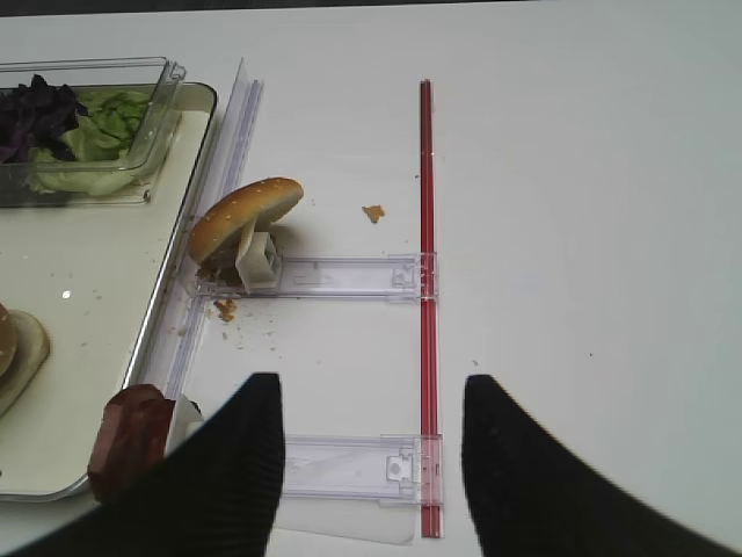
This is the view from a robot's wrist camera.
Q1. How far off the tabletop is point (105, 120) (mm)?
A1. 28 mm.

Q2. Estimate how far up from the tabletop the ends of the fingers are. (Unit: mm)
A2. 221 mm.

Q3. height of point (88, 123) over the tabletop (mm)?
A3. 27 mm.

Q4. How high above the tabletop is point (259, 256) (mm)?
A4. 41 mm.

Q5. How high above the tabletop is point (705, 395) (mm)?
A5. 0 mm.

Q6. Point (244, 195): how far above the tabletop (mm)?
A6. 77 mm.

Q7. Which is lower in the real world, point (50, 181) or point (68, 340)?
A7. Point (68, 340).

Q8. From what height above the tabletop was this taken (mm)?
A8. 336 mm.

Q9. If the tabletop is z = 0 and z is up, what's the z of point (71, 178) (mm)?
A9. 21 mm.

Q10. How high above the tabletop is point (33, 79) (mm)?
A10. 36 mm.

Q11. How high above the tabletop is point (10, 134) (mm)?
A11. 22 mm.

